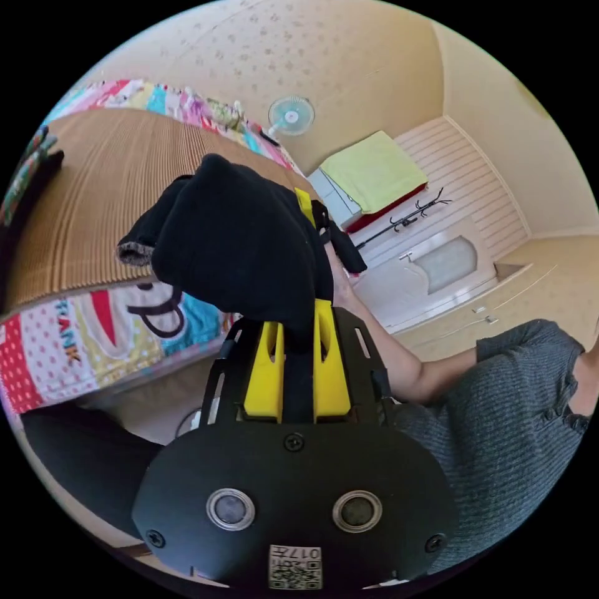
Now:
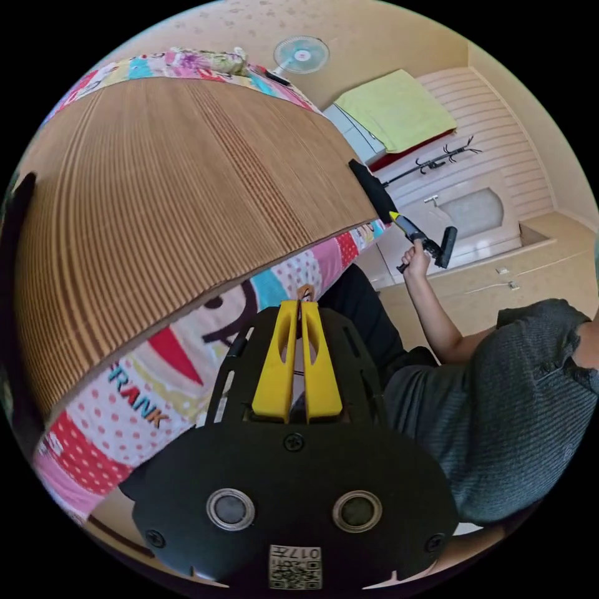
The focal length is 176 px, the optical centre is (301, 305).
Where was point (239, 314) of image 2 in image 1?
[163, 301]
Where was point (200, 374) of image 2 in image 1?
[116, 336]
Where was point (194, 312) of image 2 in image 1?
[129, 287]
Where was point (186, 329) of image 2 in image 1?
[118, 296]
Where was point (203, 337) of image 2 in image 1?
[128, 307]
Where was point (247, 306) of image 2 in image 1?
[172, 297]
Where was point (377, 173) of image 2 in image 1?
[355, 235]
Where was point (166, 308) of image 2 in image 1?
[112, 278]
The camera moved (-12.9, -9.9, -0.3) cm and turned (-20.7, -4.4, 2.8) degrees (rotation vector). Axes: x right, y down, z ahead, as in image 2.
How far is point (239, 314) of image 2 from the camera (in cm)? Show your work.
Same point in image 1: (163, 301)
Lens distortion: too large to triangulate
Depth by eye ≈ 25.0 cm
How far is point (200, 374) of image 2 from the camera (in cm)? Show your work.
Same point in image 1: (116, 336)
Lens distortion: too large to triangulate
Depth by eye ≈ 20.1 cm
